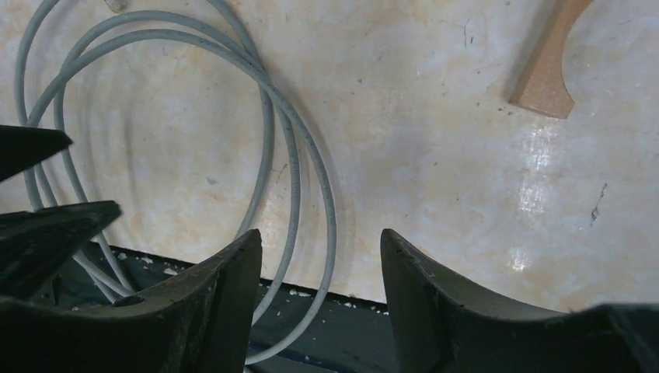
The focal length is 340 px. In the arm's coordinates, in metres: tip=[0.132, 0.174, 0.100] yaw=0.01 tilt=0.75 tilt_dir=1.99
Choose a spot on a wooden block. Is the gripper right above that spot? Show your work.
Wooden block: pixel (541, 95)
Going straight down, the gripper lands at: (369, 195)
Gap right in the picture: about 0.093 m
Gap up in the picture: about 0.063 m
Picture right, in the arm's axes = (cos(yaw), sin(yaw)) = (cos(0.01), sin(0.01)) = (1.000, 0.010)
Picture up, in the arm's axes = (-sin(yaw), cos(yaw)) = (-0.010, 1.000)
Move = gap right * picture right + gap up * picture up = 0.093 * (1.000, 0.010) + 0.063 * (-0.010, 1.000) = (0.092, 0.064) m
Target = tip + move = (0.132, 0.174) + (0.092, 0.064) = (0.224, 0.238) m
Distance to move = sqrt(0.092^2 + 0.064^2) = 0.112 m
Lined up (within 0.02 m)? 0.112 >= 0.02, so no
